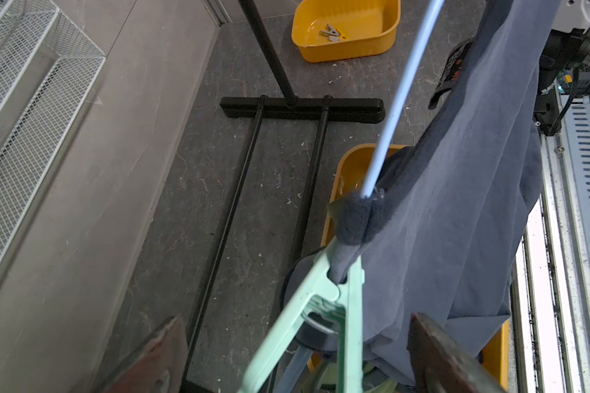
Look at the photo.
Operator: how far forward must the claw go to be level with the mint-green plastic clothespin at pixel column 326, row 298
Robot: ~0.006 m
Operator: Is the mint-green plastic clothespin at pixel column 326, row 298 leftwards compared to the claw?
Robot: no
